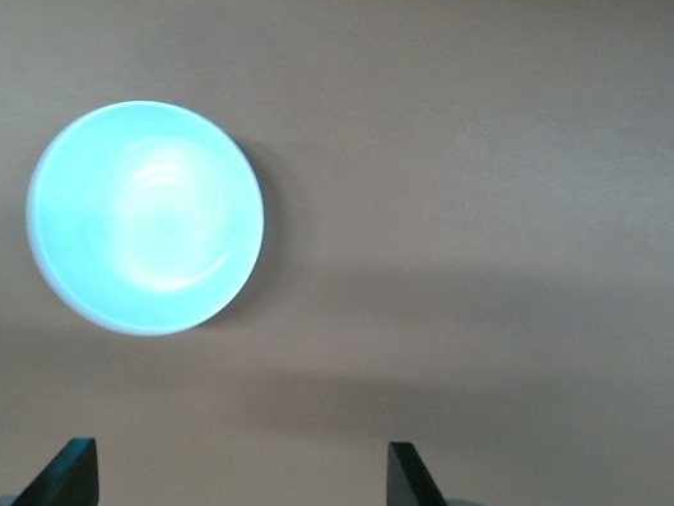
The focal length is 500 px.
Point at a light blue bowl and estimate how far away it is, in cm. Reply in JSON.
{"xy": [144, 200], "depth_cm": 29.3}
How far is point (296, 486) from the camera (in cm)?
31.7
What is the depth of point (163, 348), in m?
0.308
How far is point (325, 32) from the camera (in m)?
0.285
